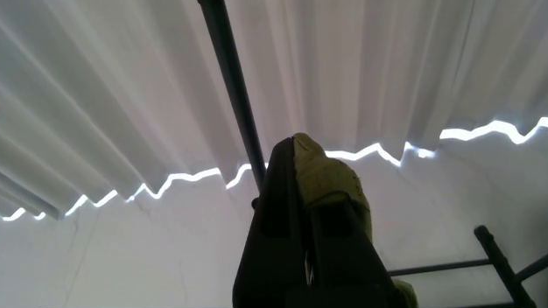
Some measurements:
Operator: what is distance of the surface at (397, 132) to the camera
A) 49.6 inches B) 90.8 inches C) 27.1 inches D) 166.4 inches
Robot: A
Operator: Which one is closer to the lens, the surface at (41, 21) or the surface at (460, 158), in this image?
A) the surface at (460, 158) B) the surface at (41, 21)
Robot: B
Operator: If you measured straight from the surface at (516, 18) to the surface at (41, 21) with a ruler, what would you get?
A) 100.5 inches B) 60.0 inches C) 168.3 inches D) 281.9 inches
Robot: B
